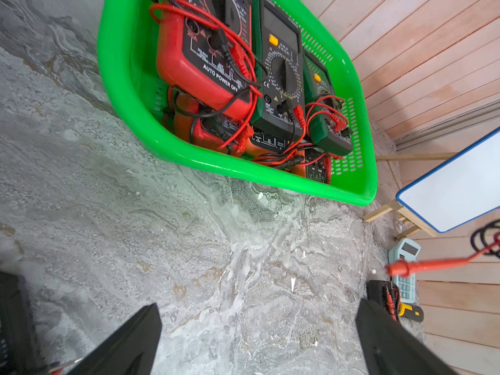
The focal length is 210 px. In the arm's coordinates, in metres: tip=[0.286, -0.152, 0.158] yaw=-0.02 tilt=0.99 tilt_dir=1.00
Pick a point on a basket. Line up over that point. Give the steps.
Basket: at (127, 42)
Going straight down, the gripper lands at: (164, 287)
Offset right in the image: about -0.070 m
Offset up in the image: about 0.149 m
Image right, in the arm's axes = (cos(yaw), sin(yaw)) = (cos(-0.02), sin(-0.02)) = (1.000, -0.020)
Image up, in the arm's axes = (-sin(yaw), cos(yaw)) = (0.020, 1.000)
Move = offset right * image right + offset up * image up = -0.070 * (1.000, -0.020) + 0.149 * (0.020, 1.000) = (-0.067, 0.150) m
Goal = tip + move = (0.286, -0.152) + (-0.067, 0.150) = (0.219, -0.002) m
Distance to move = sqrt((-0.067)^2 + 0.150^2) = 0.164 m
Already lined up (within 0.02 m)? 0.164 >= 0.02, so no
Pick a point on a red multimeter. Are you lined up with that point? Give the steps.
Red multimeter: at (193, 67)
Going straight down, the gripper lands at: (164, 287)
Offset right in the image: about -0.030 m, ignoring height (the point only appears right of the landing spot because of the viewpoint)
Offset up in the image: about 0.144 m
Image right, in the arm's axes = (cos(yaw), sin(yaw)) = (cos(-0.02), sin(-0.02)) = (1.000, -0.020)
Image up, in the arm's axes = (-sin(yaw), cos(yaw)) = (0.020, 1.000)
Move = offset right * image right + offset up * image up = -0.030 * (1.000, -0.020) + 0.144 * (0.020, 1.000) = (-0.027, 0.145) m
Goal = tip + move = (0.286, -0.152) + (-0.027, 0.145) = (0.259, -0.007) m
Distance to move = sqrt((-0.027)^2 + 0.145^2) = 0.147 m
Lined up (within 0.02 m)? 0.147 >= 0.02, so no
